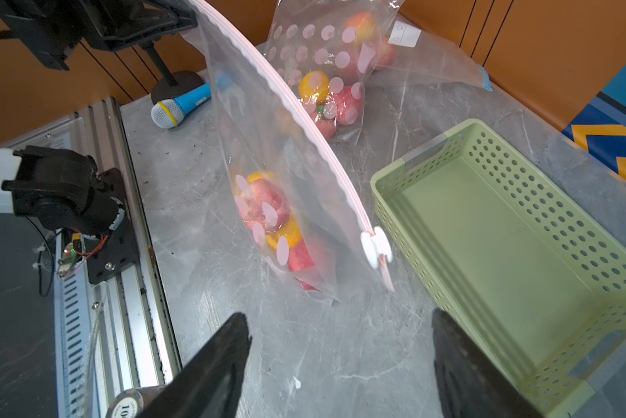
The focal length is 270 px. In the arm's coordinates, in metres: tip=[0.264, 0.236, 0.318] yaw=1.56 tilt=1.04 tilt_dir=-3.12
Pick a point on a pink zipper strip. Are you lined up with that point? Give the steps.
Pink zipper strip: pixel (280, 88)
Spot straight below the gripper: (352, 352)
Error right in the picture ≈ -0.034 m
Error up in the picture ≈ 0.109 m
Picture right, in the arm's axes = (cos(yaw), sin(yaw)) = (cos(1.56), sin(1.56)) = (0.011, 1.000)
Picture up, in the arm's axes = (-sin(yaw), cos(yaw)) = (-1.000, 0.011)
Move = error right · picture right + error up · picture up = -0.034 · (0.011, 1.000) + 0.109 · (-1.000, 0.011) = (-0.109, -0.033) m
Goal = tip + move = (0.264, 0.236) + (-0.109, -0.033) = (0.155, 0.203) m
Distance to move = √((-0.109)² + (-0.033)²) = 0.114 m
Lined up (within 0.02 m)? 0.114 ≥ 0.02, so no
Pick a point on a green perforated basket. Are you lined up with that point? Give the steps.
Green perforated basket: pixel (547, 291)
Spot straight below the gripper: (352, 352)
Error right in the picture ≈ 0.268 m
Error up in the picture ≈ 0.067 m
Picture right, in the arm's axes = (cos(yaw), sin(yaw)) = (cos(1.56), sin(1.56)) = (0.011, 1.000)
Picture up, in the arm's axes = (-sin(yaw), cos(yaw)) = (-1.000, 0.011)
Move = error right · picture right + error up · picture up = 0.268 · (0.011, 1.000) + 0.067 · (-1.000, 0.011) = (-0.064, 0.269) m
Goal = tip + move = (0.264, 0.236) + (-0.064, 0.269) = (0.200, 0.505) m
Distance to move = √((-0.064)² + 0.269²) = 0.277 m
Lined up (within 0.02 m)? 0.277 ≥ 0.02, so no
